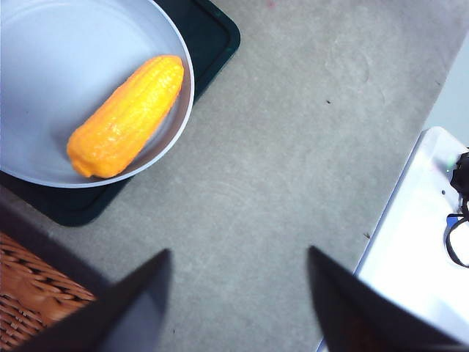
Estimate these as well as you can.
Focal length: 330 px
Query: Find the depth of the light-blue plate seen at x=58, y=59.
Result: 310 millimeters.
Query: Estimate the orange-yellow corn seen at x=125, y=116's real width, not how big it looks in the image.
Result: 47 millimeters.
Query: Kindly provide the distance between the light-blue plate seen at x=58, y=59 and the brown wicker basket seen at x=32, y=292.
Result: 207 millimeters.
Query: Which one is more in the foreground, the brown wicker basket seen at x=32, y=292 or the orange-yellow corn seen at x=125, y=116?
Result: The brown wicker basket.
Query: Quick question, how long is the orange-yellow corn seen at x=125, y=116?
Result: 127 millimeters.
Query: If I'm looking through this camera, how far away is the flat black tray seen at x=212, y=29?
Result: 365 millimeters.
